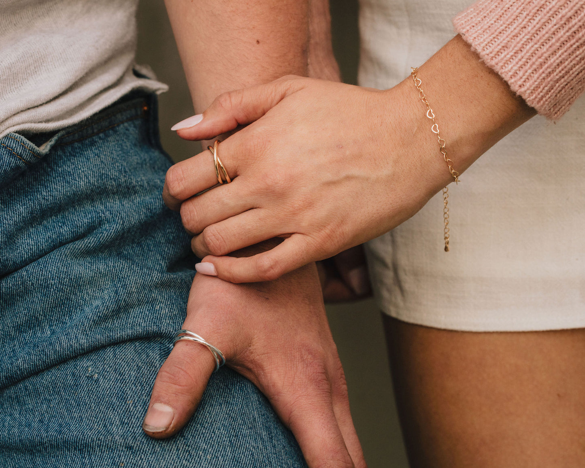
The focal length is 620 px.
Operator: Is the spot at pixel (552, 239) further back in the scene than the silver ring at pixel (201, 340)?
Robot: yes
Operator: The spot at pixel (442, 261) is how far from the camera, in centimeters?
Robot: about 32 centimeters
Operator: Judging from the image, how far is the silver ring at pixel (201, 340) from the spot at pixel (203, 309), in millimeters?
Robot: about 17 millimeters
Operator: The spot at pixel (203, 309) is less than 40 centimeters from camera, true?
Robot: yes
